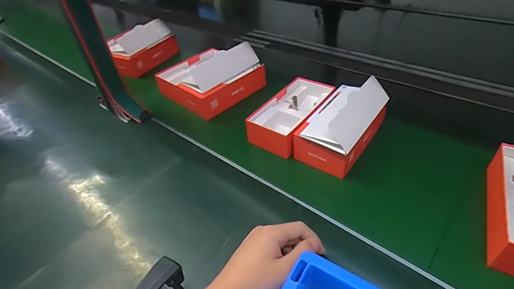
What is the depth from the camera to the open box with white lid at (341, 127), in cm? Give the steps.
Edge pixels: (374, 76), (309, 166)
Physical size across the view ~ 18.8 cm
Size in pixels = sqrt((374 - 309)**2 + (166 - 76)**2) = 111 px
Focal length ~ 290 px
Distance from the camera = focal length * physical size / size in pixels = 290 * 18.8 / 111 = 49.1 cm
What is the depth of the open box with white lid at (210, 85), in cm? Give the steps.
Edge pixels: (164, 96), (256, 53)
Physical size across the view ~ 23.7 cm
Size in pixels = sqrt((256 - 164)**2 + (96 - 53)**2) = 102 px
Distance from the camera = focal length * physical size / size in pixels = 290 * 23.7 / 102 = 67.4 cm
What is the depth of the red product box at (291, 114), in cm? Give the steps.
Edge pixels: (308, 79), (262, 148)
Physical size across the view ~ 16.2 cm
Size in pixels = sqrt((308 - 262)**2 + (148 - 79)**2) = 83 px
Distance from the camera = focal length * physical size / size in pixels = 290 * 16.2 / 83 = 56.6 cm
